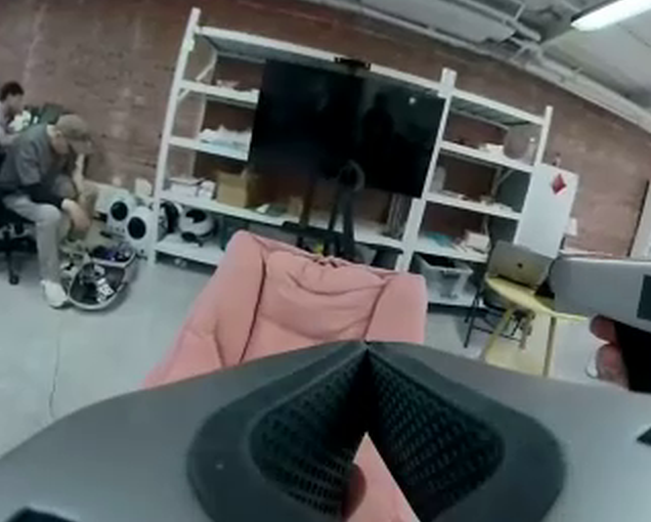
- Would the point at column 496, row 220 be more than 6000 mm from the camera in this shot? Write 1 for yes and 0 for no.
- 0
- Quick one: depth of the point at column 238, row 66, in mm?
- 2311 mm
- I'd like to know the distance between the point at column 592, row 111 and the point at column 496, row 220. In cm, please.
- 195.8 cm
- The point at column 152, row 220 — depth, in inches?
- 89.0 in
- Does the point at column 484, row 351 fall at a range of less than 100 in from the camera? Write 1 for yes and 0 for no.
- 1
